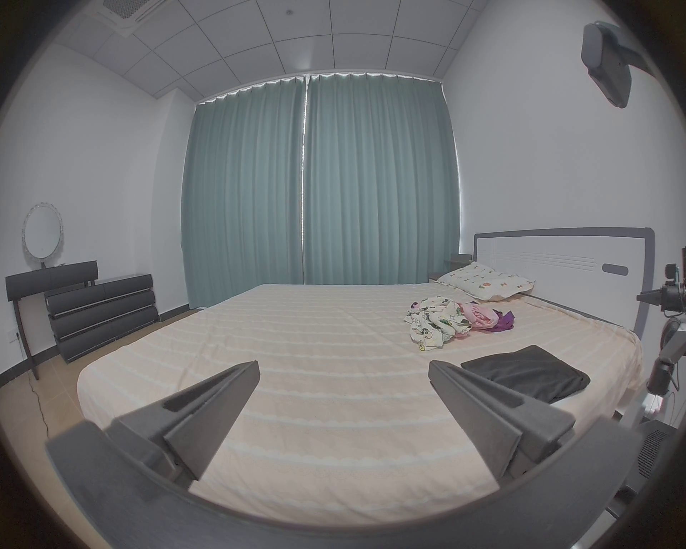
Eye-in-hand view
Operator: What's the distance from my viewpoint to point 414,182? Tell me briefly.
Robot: I'd estimate 1.76 metres.
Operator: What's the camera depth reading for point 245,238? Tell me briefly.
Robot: Point 245,238 sits about 1.87 metres away.
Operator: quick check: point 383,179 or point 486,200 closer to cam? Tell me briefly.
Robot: I'd say point 486,200.
